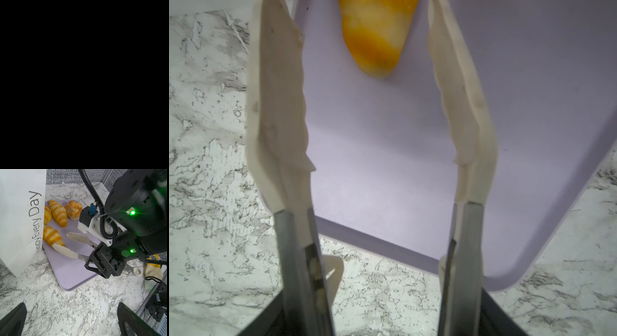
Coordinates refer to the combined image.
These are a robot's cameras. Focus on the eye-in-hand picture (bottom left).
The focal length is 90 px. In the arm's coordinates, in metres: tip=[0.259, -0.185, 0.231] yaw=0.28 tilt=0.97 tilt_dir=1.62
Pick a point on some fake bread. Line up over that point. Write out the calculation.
Fake bread: at (58, 212)
Spot straight below the gripper: (46, 305)
Gap right in the image ~ 0.007 m
Gap up in the image ~ 0.326 m
Image right, in the arm's axes = (cos(yaw), sin(yaw)) = (cos(0.28), sin(0.28)) = (0.961, 0.276)
Image up, in the arm's axes = (-sin(yaw), cos(yaw)) = (-0.276, 0.961)
Move = gap right * image right + gap up * image up = 0.007 * (0.961, 0.276) + 0.326 * (-0.276, 0.961) = (-0.083, 0.315) m
Target = tip + move = (0.259, -0.185) + (-0.083, 0.315) = (0.176, 0.130) m
Length of the move = sqrt((-0.083)**2 + 0.315**2) = 0.326 m
Lined up before moving (within 0.02 m)? 0.326 >= 0.02, so no
